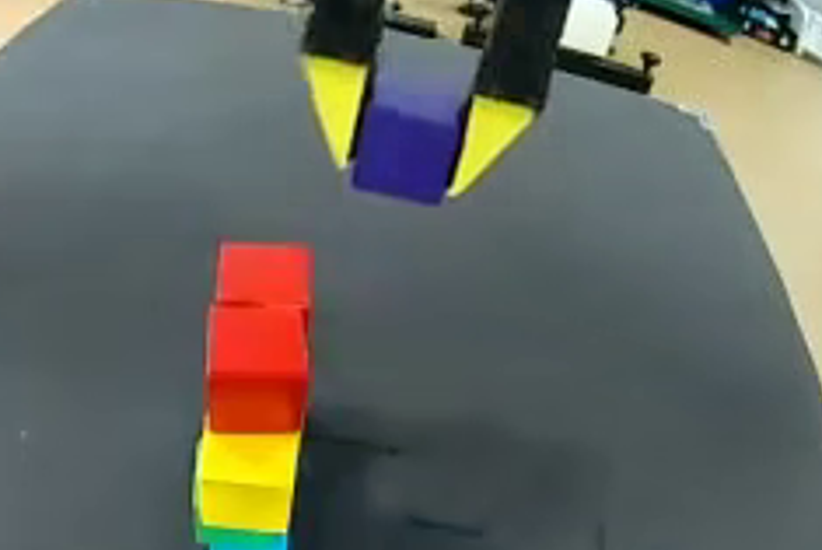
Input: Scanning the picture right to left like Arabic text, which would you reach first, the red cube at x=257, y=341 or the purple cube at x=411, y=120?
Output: the purple cube
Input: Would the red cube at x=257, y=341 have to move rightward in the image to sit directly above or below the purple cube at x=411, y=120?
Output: yes
